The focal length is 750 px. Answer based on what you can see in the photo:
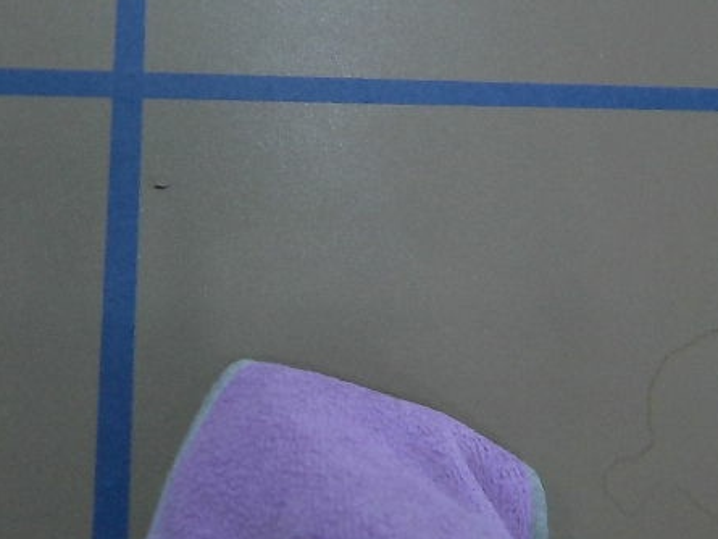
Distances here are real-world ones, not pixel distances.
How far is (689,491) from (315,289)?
14.1 cm

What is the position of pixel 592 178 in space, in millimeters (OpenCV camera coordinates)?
(87, -34, 277)

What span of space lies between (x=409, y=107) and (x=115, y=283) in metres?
0.12

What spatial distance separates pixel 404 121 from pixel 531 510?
139 mm

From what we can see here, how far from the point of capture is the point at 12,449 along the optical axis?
219 millimetres

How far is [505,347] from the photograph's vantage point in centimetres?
25.3

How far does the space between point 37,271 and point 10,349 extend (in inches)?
1.00

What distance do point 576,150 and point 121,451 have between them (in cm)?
19.0

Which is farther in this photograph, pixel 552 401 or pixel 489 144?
pixel 489 144

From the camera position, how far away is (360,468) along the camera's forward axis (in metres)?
0.20

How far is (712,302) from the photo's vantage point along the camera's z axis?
27.0 cm

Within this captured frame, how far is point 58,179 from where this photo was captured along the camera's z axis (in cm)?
24.5

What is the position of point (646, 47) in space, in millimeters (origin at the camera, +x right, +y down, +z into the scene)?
(115, -89, 298)

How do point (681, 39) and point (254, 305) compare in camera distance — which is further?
point (681, 39)

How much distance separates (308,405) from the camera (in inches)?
8.50

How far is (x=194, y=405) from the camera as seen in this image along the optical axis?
0.758 ft

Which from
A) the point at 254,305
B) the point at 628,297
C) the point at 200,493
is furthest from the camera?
the point at 628,297

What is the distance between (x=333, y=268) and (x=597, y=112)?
0.400 ft

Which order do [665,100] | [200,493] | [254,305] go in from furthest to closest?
[665,100], [254,305], [200,493]

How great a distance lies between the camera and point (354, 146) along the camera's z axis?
0.872 ft

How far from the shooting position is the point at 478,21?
0.29m

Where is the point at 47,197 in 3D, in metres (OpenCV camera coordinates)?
(-0.101, -0.023, 0.243)

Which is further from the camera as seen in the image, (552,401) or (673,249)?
(673,249)
